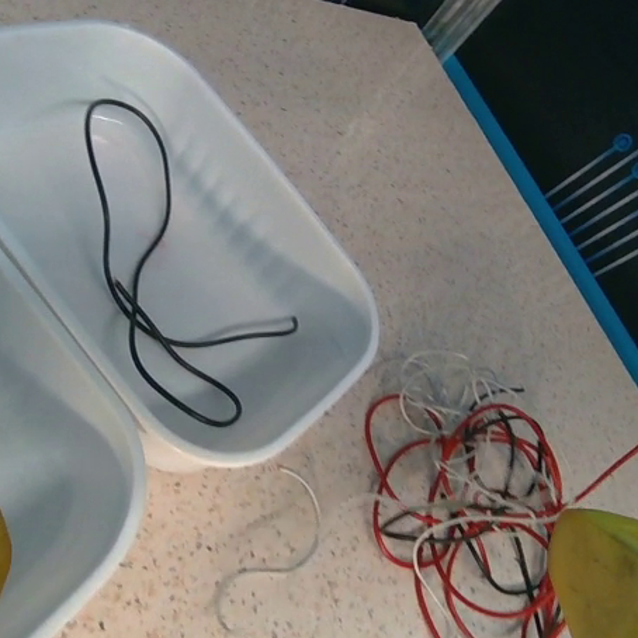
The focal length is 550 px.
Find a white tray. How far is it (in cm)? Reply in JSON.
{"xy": [298, 239], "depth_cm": 32.9}
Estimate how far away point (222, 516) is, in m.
0.283
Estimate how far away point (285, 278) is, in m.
0.345
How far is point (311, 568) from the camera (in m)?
0.293
